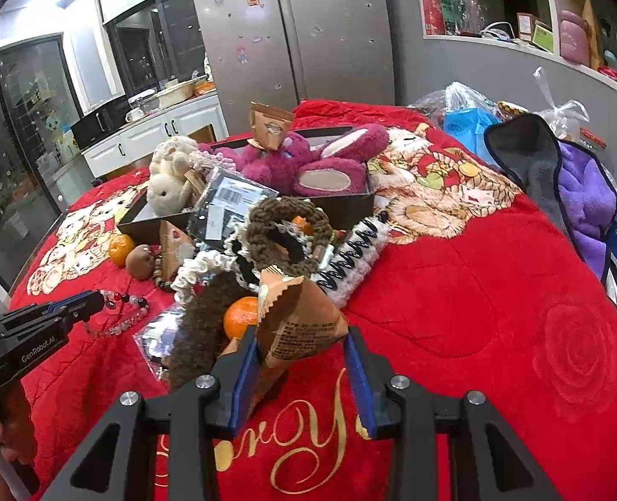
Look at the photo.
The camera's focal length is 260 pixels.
depth from camera for pixel column 142, row 174
(Unit: cm) Format: JSON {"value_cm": 50.6}
How far off is pixel column 429, row 312 from whoever took this picture? (Unit: cm) Format: JSON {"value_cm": 17.7}
How far off is pixel column 208, row 362 from the brown pyramid snack packet located at column 296, row 322? (Unit: cm) Format: JSON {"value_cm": 9.1}
Checking: how far is the pink plush located at column 309, row 169 from my camera right now? (Unit: cm) Format: JSON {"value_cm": 27.8}
Seen from the camera, which is farther off, the brown pyramid snack packet located at column 296, row 322 or pixel column 163, row 302? Format: JSON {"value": "pixel column 163, row 302"}
Okay, pixel column 362, row 133 versus pixel column 179, row 372: which one's closer to the camera? Format: JSON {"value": "pixel column 179, row 372"}
Order pixel column 385, row 294 and pixel column 208, row 362 by distance to the camera: which is closest? Format: JSON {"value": "pixel column 208, row 362"}
